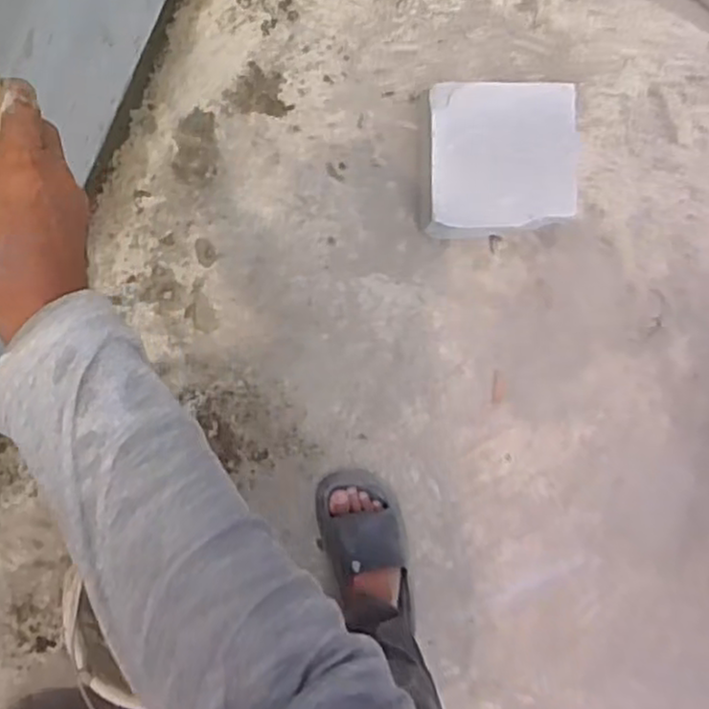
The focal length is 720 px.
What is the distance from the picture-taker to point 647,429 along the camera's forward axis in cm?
116.3

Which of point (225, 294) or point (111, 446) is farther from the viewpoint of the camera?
point (225, 294)

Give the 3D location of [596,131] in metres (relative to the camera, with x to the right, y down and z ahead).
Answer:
(0.360, -0.343, 1.110)

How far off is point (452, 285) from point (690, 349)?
0.365 meters

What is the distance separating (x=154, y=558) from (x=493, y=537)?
0.879m

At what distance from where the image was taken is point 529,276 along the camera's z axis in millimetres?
1107

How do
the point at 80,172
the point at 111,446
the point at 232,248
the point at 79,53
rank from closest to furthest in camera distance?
1. the point at 111,446
2. the point at 79,53
3. the point at 80,172
4. the point at 232,248

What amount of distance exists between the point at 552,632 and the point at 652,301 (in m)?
0.502

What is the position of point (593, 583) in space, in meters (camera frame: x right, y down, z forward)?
(0.329, 0.315, 1.154)

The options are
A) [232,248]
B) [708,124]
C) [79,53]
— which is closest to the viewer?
[79,53]

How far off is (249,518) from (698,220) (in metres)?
1.003

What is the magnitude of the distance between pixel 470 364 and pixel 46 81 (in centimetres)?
70.9

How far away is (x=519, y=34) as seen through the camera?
1073 mm

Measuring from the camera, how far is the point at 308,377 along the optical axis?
3.498 ft

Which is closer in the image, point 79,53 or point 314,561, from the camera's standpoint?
point 79,53

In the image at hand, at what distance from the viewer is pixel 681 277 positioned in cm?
116.0

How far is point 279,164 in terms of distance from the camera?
1.030m

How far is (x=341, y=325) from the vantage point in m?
1.065

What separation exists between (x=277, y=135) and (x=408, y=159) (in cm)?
19.9

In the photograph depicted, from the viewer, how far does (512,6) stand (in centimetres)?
107.1

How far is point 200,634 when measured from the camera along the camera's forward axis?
315mm

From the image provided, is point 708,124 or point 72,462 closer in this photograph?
point 72,462

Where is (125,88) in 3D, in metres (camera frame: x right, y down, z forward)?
(-0.320, -0.370, 0.923)
